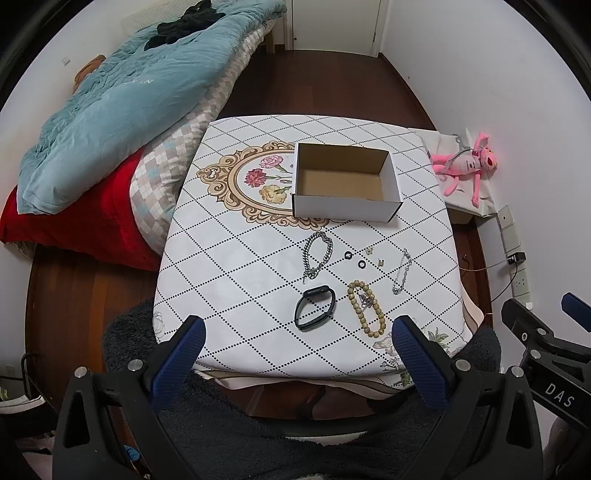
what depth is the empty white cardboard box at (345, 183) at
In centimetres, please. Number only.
42.6
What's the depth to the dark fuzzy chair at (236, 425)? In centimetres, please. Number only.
25.0
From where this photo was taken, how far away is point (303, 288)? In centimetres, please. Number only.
35.6
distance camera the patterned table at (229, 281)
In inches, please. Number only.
14.2
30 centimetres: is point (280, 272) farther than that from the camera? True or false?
True.
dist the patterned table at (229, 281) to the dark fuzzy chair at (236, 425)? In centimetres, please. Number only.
23.3
